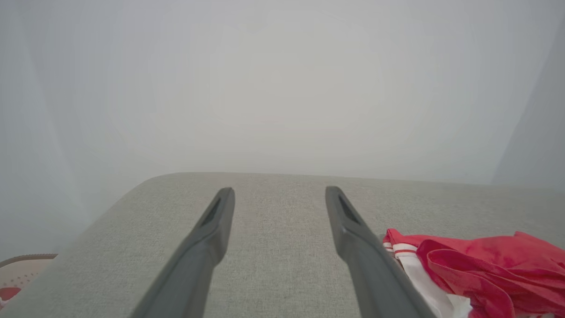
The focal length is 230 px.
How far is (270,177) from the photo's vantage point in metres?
0.472

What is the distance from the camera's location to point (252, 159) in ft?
2.149

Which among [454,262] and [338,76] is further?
[338,76]

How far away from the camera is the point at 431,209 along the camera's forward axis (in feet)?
1.193

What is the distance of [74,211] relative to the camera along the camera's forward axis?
2.417 feet

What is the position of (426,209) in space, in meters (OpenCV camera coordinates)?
(0.230, 0.081, 0.366)

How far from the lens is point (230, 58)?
537 mm

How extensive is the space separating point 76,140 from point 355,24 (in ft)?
2.598

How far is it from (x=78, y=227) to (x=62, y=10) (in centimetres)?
67.1

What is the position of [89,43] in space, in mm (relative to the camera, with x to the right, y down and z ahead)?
(-447, -267, 508)

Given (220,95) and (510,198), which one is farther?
(220,95)

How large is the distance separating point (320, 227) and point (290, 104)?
13.96 inches

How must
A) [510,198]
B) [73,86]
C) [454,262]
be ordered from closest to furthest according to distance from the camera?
[454,262]
[510,198]
[73,86]

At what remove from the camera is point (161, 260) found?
0.912ft

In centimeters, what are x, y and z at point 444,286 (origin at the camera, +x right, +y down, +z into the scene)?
(15.3, 12.2, 21.4)

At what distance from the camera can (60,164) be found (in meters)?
0.658

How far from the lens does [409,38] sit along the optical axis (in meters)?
0.523

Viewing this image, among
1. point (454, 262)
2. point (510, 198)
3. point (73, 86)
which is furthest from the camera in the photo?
point (73, 86)

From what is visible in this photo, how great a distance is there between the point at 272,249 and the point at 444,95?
0.595m

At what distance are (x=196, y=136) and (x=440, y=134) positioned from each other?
676mm

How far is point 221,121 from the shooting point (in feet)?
1.990

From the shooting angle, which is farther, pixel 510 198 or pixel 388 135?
pixel 388 135

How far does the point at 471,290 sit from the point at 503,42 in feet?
2.090
